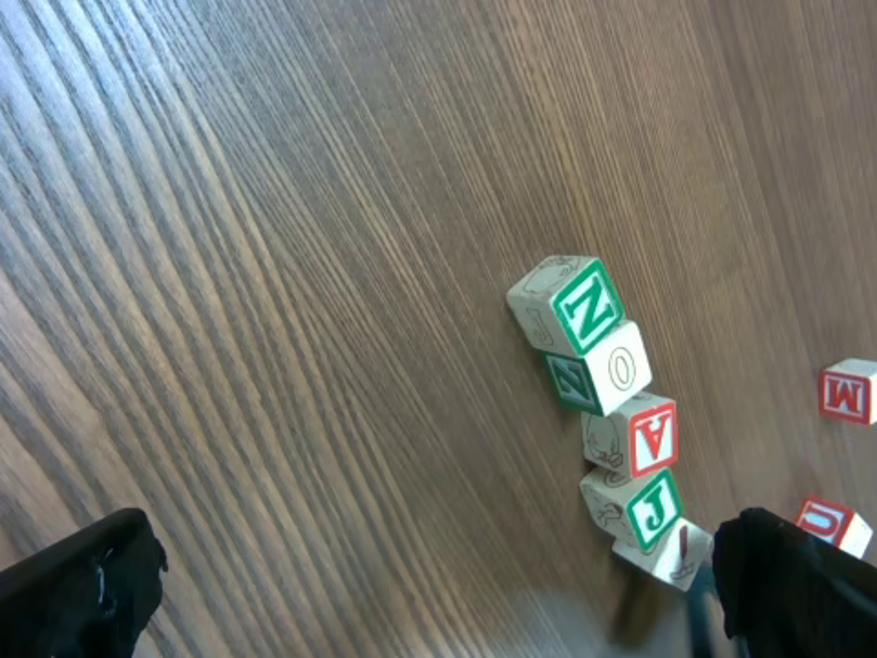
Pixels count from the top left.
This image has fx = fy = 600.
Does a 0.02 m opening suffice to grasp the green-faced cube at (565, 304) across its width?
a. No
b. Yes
a.
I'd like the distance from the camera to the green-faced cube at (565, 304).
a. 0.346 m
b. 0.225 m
b.
